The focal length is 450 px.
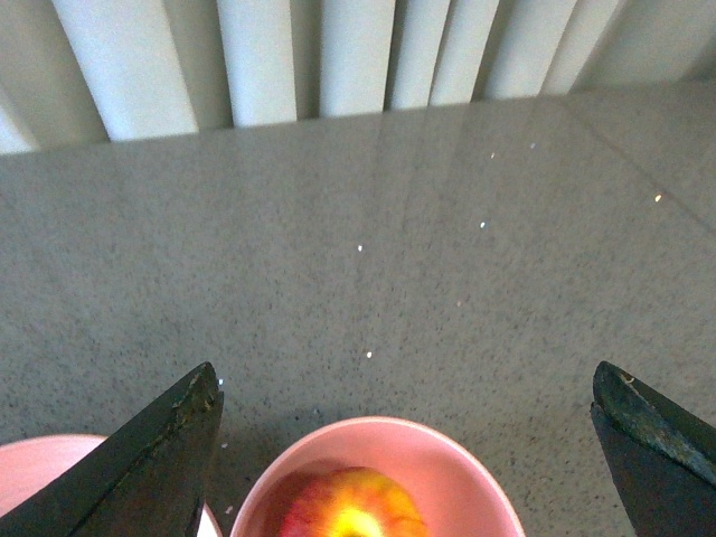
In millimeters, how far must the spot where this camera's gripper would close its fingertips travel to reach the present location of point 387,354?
216

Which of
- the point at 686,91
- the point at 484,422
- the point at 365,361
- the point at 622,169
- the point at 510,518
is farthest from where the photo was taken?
the point at 686,91

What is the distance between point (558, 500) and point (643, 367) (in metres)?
0.133

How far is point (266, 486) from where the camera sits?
199mm

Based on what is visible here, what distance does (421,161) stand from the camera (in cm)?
47.7

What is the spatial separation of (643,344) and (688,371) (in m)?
0.034

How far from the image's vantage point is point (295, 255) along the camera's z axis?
0.371 m

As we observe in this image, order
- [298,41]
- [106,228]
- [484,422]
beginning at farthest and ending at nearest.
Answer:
[298,41] > [106,228] > [484,422]

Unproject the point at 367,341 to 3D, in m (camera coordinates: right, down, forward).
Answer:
(0.007, 0.048, 0.321)

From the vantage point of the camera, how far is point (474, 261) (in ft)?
1.259

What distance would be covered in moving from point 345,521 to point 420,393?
0.122 m

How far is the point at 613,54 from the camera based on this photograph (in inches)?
24.39

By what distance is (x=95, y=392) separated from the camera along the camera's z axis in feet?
0.907

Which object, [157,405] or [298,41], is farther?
[298,41]

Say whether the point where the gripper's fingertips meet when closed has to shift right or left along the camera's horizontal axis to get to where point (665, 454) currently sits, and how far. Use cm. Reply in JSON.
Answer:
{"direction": "right", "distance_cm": 4.4}

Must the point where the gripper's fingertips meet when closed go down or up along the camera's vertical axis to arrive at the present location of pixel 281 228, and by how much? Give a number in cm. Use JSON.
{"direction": "up", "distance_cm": 6.2}

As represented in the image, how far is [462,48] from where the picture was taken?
0.501 m

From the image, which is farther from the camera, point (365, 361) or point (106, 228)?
point (106, 228)

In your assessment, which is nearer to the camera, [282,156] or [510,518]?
[510,518]

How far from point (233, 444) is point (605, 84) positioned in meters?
0.703

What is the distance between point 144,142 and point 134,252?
15.9 centimetres

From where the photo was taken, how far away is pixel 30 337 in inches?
11.74

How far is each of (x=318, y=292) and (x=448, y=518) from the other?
0.181m

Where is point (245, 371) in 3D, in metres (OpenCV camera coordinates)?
(-0.074, 0.064, 0.296)

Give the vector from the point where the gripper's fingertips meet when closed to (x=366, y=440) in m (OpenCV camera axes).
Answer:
(-0.005, 0.061, 0.121)

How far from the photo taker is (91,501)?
62 millimetres

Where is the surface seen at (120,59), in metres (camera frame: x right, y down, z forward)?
(-0.213, -0.193, 0.397)
